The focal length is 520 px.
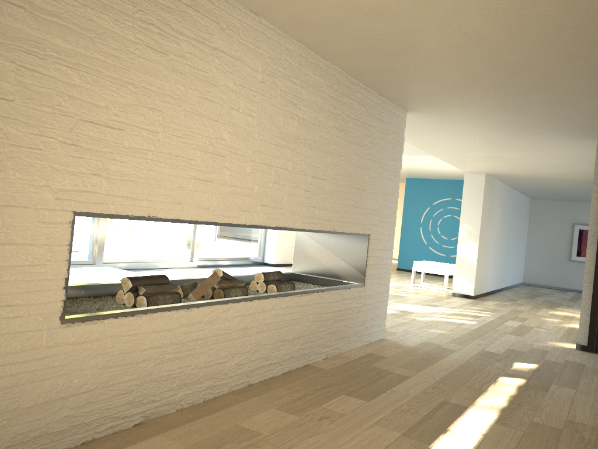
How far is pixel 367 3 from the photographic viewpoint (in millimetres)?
2380

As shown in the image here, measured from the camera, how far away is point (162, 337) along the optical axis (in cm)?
227

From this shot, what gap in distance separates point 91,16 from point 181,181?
2.46 feet

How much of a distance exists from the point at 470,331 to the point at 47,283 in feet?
14.4

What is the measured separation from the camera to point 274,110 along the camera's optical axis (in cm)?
284

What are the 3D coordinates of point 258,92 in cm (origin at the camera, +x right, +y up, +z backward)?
(-21, 65, -271)

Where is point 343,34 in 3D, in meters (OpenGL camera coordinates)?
(0.24, 0.99, -2.80)

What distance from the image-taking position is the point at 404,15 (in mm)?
2466

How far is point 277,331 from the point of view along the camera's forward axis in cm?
304

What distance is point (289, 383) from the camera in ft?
9.73

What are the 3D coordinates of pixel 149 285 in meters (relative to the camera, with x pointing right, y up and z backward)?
(-0.76, -0.34, -2.64)

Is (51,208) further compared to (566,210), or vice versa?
(566,210)

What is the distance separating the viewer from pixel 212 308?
8.34 feet

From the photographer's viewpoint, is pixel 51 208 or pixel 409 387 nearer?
pixel 51 208

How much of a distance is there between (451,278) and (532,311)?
422 centimetres

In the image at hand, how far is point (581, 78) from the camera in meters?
3.11

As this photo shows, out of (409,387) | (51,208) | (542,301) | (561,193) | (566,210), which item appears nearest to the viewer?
(51,208)

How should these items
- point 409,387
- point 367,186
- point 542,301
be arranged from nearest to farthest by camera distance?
1. point 409,387
2. point 367,186
3. point 542,301

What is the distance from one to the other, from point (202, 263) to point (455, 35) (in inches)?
263

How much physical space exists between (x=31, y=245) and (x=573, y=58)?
9.14ft

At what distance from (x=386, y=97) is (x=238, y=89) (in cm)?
178

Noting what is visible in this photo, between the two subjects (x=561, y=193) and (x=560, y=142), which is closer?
(x=560, y=142)

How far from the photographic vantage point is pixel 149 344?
2.21m
